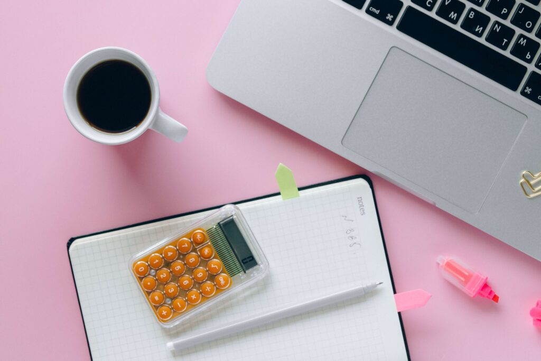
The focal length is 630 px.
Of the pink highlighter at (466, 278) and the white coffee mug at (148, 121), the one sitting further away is the pink highlighter.
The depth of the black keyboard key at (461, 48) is 416 mm.
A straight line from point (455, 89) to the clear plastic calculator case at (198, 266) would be 215 mm long.
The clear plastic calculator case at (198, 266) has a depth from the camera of 448 mm.
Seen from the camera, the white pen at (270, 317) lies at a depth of 450 mm.
